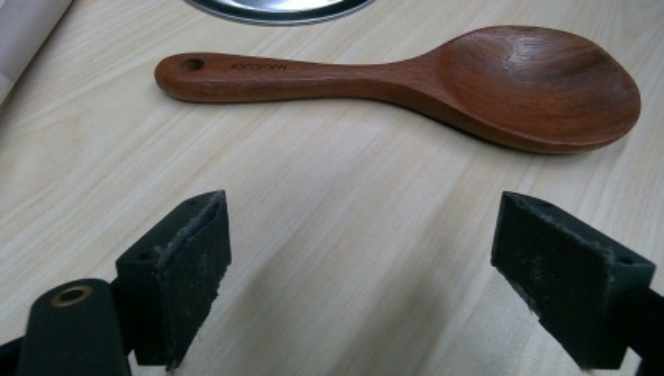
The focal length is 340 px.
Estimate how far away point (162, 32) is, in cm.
17.8
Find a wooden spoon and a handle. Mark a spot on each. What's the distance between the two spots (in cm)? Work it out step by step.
Wooden spoon: pixel (519, 83), depth ≈ 16.0 cm
Handle: pixel (199, 77), depth ≈ 14.5 cm
Difference in the image plane ≈ 14.5 cm
Depth difference = 16.0 - 14.5 = 1.5 cm
Straight-line distance = sqrt(difference in the image plane^2 + depth difference^2) = sqrt(14.5^2 + 1.5^2) = 14.6 cm
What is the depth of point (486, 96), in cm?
15.1
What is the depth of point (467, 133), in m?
0.15
